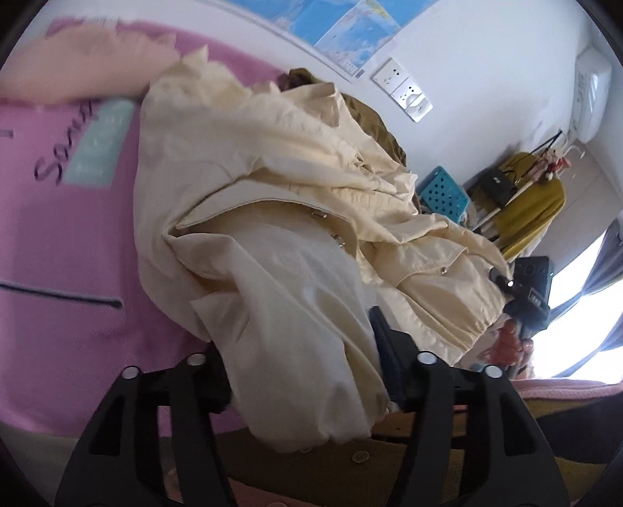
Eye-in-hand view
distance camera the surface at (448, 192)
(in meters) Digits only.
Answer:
0.886
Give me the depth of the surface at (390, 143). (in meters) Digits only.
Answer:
0.536
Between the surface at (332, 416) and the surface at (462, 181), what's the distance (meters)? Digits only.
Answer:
1.365
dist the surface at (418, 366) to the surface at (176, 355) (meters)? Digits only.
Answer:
0.134
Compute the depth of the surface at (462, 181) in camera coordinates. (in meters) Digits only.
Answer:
1.078
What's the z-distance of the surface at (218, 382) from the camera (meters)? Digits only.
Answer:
0.071
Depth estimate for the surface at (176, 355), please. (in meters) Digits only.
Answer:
0.124
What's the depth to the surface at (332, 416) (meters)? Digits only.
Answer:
0.065
